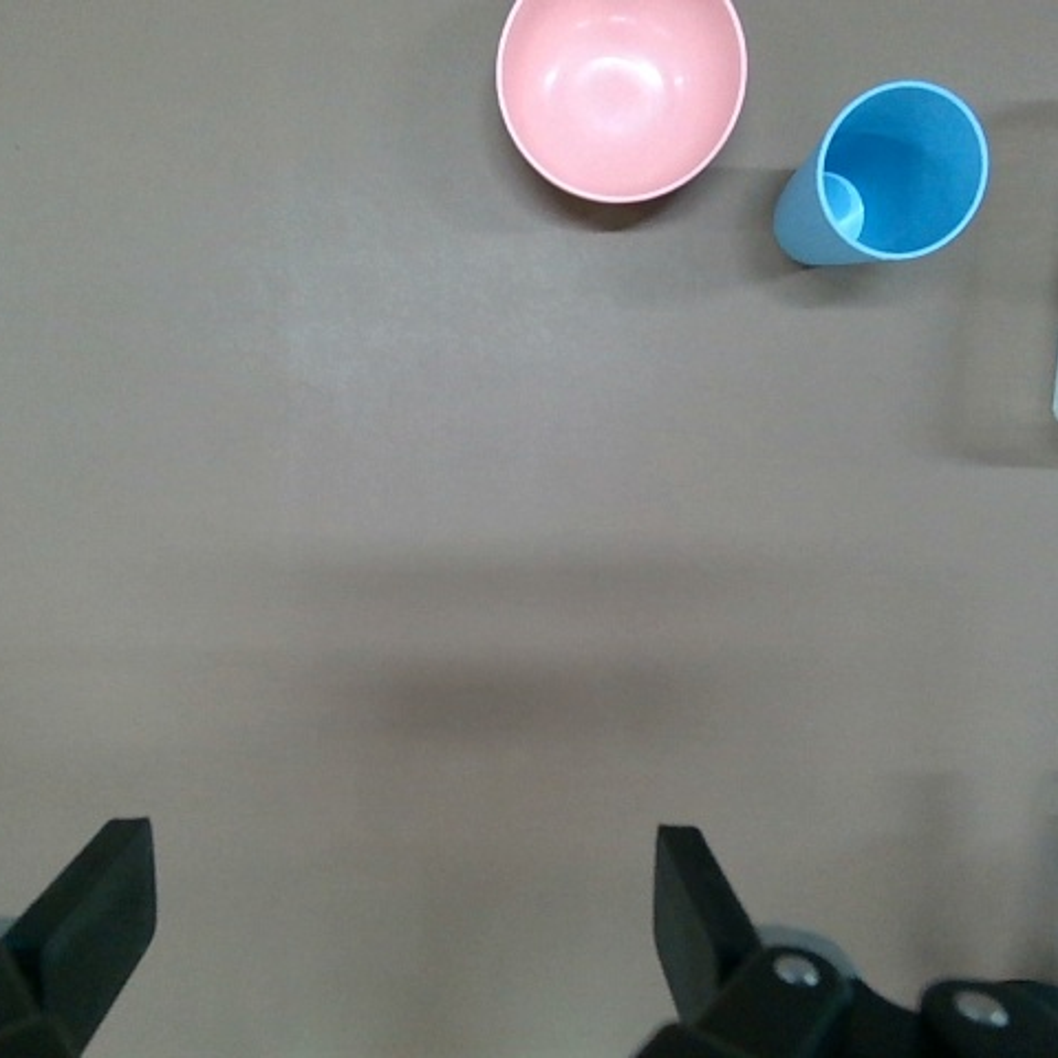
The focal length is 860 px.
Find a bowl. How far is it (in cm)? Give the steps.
Pixel: (618, 89)
Edges: (499, 101), (741, 101)
Size in pixels = 741 − 499 = 242 px
Real size ≈ 13.3 cm
Depth = focal length × real size ÷ size in pixels = 860 × 13.3 ÷ 242 = 47.3 cm
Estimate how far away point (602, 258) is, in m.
0.53
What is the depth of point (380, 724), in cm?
56.9
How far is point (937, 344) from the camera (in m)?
0.53
